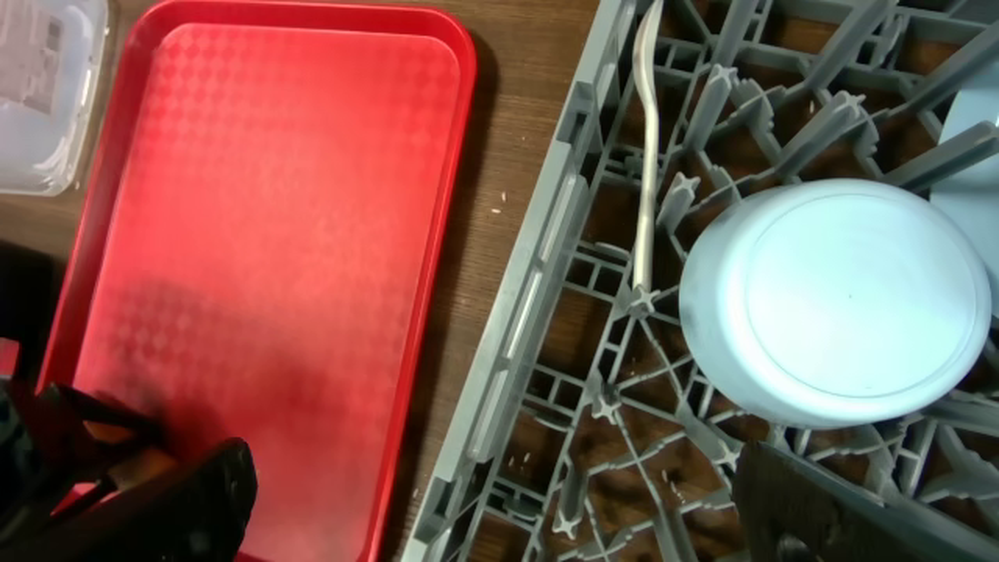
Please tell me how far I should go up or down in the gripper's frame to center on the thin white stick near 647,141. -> 2.7 centimeters up.
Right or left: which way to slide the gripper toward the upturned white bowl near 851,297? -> Right.
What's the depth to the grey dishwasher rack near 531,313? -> 25.9 centimeters.
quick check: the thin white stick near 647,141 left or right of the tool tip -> Right.
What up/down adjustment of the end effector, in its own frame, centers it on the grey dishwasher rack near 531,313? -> 5.2 centimeters down.
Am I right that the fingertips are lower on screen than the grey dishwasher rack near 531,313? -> Yes.
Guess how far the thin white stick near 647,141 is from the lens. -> 26.6 centimeters.
